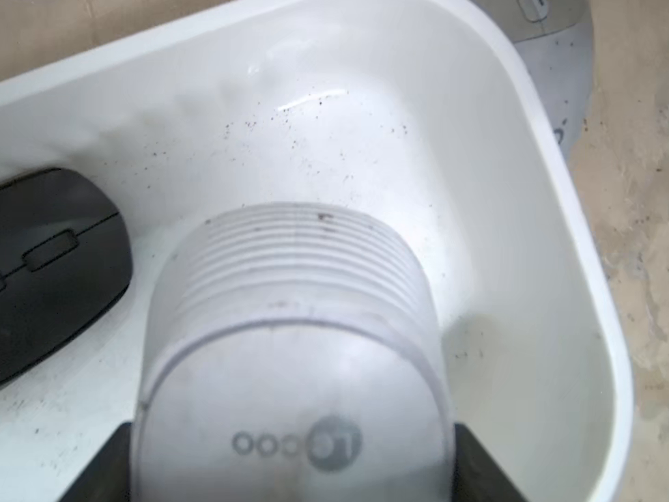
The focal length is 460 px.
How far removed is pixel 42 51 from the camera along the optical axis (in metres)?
0.16

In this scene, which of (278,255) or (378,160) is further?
(378,160)

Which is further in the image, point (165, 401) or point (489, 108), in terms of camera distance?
point (489, 108)

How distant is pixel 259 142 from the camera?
17.4cm

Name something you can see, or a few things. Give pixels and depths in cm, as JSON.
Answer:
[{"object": "storage box", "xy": [577, 214], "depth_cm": 13.0}, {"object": "white mouse", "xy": [285, 356], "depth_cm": 7.2}]

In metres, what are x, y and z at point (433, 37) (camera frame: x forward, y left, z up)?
(0.134, -0.030, 0.061)

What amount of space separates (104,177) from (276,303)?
12.5cm

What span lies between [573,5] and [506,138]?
2.16 inches

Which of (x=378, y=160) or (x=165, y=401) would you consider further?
(x=378, y=160)

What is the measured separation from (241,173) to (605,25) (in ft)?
0.53

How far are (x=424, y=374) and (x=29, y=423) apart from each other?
0.16m

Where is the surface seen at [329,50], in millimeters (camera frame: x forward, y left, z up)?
(155, 2, 67)

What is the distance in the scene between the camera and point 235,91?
0.539 ft

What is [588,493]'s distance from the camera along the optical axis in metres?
0.14

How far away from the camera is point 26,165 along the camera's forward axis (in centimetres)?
15.0

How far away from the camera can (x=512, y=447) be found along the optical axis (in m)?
0.17

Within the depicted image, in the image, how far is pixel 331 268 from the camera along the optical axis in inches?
3.18

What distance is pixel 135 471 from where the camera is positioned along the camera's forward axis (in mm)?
78
